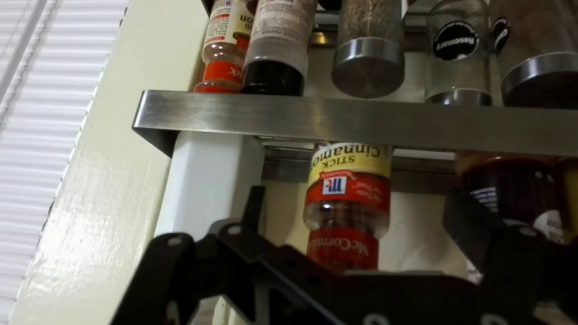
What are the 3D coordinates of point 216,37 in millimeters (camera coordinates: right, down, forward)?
(-56, -94, 245)

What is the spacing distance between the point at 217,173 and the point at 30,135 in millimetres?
331

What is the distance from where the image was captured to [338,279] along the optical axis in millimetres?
85

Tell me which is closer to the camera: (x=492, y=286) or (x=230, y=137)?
(x=492, y=286)

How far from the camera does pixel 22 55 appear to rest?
433mm

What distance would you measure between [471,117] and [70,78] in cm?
44.8

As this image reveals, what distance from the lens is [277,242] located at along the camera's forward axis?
0.242m

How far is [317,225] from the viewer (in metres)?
0.164

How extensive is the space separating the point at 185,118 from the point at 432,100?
16.6 cm

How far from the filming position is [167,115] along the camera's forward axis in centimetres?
18.7

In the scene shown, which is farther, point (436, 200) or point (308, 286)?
point (436, 200)

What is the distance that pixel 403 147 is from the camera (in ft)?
0.561

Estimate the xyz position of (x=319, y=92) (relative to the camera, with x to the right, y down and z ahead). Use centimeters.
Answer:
(2.3, -6.0, 28.0)

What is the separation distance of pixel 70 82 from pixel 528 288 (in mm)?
484

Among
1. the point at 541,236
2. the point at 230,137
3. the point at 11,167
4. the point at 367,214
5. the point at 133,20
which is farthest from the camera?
the point at 11,167

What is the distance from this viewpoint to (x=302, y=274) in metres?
0.086

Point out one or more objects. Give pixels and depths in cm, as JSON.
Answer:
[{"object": "shelf", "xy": [307, 119], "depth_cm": 17.7}, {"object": "dark bottle", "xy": [510, 189], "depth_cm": 16.7}, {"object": "white container", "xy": [203, 185], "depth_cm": 19.2}, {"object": "orange bottle", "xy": [348, 198], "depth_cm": 15.8}]

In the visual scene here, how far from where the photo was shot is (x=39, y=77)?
0.419 metres
